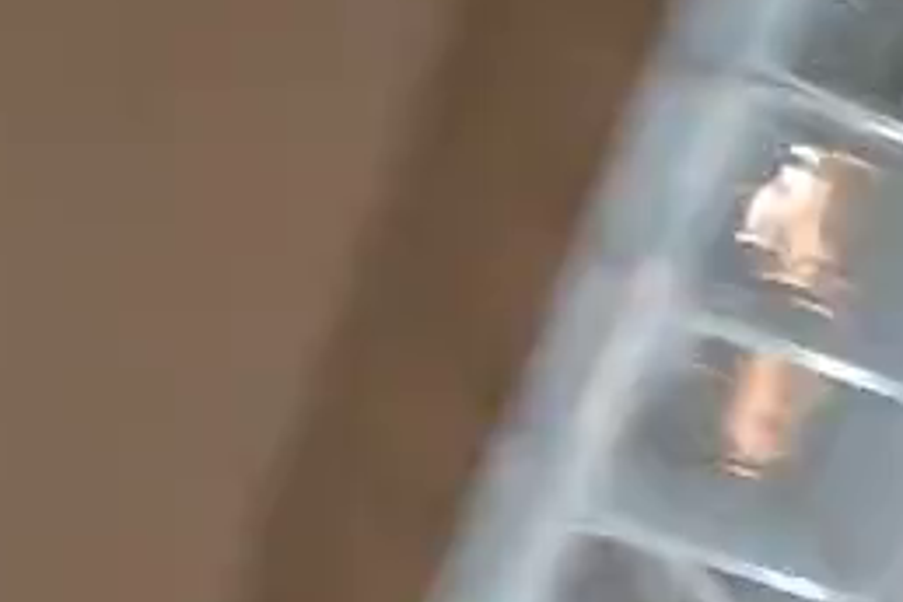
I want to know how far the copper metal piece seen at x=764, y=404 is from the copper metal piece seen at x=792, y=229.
~5.4 cm

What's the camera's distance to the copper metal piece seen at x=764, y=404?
~41.8 cm

